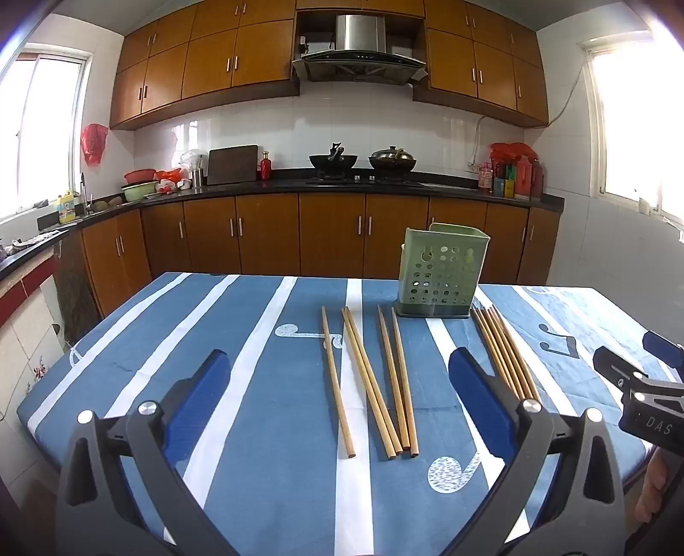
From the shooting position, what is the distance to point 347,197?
1.419 meters

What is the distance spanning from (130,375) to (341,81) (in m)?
2.132

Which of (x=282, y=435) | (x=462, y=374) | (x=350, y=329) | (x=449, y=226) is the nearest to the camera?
(x=462, y=374)

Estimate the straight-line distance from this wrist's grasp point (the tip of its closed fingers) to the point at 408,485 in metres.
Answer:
0.148

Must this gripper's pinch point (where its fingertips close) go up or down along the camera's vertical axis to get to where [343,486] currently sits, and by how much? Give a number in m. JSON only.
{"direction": "down", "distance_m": 0.131}

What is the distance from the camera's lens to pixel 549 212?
1440 millimetres

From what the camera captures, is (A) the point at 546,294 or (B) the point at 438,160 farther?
(B) the point at 438,160

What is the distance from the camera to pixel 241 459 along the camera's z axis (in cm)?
17.7

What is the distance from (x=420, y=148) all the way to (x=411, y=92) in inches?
19.07

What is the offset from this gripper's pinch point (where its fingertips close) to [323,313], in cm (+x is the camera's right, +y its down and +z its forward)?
(-2.8, 1.9, 28.1)

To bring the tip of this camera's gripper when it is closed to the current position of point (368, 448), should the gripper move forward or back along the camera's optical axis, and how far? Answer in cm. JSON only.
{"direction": "forward", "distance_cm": 6.8}

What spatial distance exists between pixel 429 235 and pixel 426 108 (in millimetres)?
1931

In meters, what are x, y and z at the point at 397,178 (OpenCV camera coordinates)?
(0.372, -0.673, 1.634)

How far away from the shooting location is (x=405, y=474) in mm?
171

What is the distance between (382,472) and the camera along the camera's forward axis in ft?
0.574

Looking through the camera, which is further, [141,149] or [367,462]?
[141,149]

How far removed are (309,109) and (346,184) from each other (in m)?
0.836

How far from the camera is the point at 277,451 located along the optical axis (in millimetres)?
191

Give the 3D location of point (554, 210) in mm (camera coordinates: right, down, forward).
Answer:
(1587, -515, 1431)

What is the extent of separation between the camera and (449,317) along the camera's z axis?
408 mm

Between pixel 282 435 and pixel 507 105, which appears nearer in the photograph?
pixel 282 435

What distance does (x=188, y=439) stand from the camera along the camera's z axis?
0.061 metres

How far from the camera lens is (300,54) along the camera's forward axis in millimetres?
1279

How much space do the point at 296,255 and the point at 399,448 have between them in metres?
1.418

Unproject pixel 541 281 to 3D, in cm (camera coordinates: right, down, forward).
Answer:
(159.5, 1.9, 165.8)

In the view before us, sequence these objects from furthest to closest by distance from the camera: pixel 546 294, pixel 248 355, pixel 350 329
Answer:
pixel 546 294 > pixel 350 329 > pixel 248 355

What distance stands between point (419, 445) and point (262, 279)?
1.430ft
